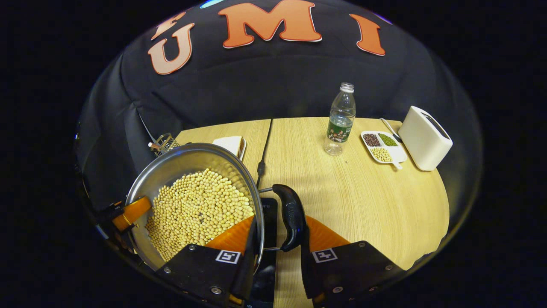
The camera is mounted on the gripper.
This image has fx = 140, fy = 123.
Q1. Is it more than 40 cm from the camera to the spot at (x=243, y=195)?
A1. no

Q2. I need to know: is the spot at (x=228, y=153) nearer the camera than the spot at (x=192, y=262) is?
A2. no

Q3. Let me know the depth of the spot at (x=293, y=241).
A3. 10.5 cm

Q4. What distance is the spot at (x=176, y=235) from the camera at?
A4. 16.6 cm

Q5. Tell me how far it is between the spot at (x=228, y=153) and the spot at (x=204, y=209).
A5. 11.0 cm

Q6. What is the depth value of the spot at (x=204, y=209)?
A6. 19.5 cm

